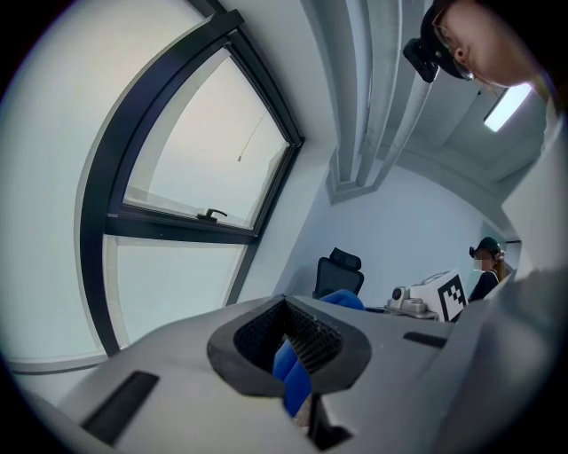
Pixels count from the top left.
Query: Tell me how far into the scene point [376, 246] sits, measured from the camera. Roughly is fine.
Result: 162 centimeters
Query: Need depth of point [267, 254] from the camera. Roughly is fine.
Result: 96 centimeters
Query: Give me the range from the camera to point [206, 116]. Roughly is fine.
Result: 41 centimeters
